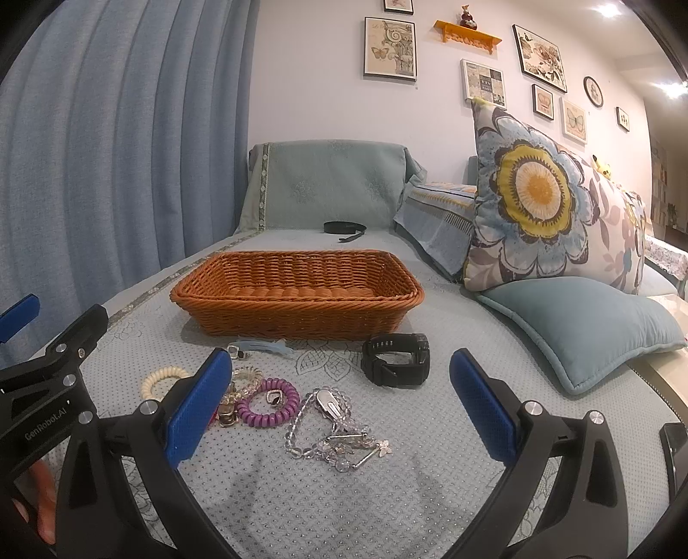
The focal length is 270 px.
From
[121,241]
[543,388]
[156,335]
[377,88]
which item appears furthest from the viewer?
[377,88]

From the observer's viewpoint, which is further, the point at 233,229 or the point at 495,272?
the point at 233,229

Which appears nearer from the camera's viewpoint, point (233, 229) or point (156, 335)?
point (156, 335)

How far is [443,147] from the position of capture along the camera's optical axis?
129.4 cm

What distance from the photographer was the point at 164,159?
2.140ft

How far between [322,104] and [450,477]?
155.8 cm

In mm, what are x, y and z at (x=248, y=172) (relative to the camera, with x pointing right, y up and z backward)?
(-532, 603, -1343)

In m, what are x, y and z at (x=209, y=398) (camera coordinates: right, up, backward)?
(-0.048, -0.043, -0.080)

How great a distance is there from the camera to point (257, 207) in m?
1.207

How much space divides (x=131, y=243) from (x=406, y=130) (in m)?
1.382

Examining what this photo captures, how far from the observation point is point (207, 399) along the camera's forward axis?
3.12 inches

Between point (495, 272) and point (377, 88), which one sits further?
point (377, 88)

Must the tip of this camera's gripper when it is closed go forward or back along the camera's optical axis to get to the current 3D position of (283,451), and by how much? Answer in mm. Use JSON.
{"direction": "forward", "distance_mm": 28}

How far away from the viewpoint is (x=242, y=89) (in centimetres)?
109.6

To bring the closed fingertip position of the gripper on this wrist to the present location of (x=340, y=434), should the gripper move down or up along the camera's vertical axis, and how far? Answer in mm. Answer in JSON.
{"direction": "down", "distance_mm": 81}

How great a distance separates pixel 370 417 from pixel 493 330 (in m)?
0.260

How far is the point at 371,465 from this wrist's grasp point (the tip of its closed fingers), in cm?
9.6

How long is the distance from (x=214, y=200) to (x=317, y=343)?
102.6 centimetres

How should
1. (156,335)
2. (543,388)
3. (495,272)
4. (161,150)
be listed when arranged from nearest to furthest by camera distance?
(543,388) → (156,335) → (495,272) → (161,150)

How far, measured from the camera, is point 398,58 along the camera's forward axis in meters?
1.094

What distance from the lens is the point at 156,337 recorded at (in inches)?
10.95

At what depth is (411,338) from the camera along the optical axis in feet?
0.871

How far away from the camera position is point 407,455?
156 millimetres

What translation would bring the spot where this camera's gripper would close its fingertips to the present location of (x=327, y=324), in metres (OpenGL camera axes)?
(-0.018, -0.012, -0.154)

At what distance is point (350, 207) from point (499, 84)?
1.302m

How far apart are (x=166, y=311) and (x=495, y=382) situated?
42.9 centimetres

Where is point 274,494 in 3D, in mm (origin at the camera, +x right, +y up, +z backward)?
(-43, -137, -123)
